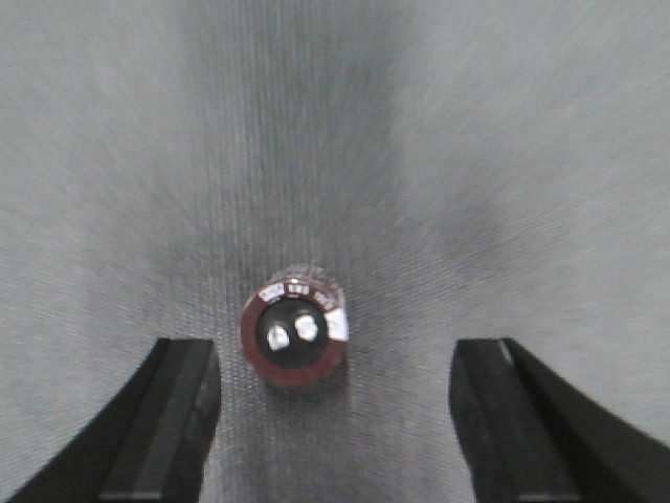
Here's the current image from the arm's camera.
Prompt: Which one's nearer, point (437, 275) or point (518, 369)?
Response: point (518, 369)

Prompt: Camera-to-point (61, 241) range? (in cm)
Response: 18.8

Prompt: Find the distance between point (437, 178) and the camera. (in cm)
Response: 18.8

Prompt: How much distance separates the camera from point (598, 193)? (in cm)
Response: 18.6

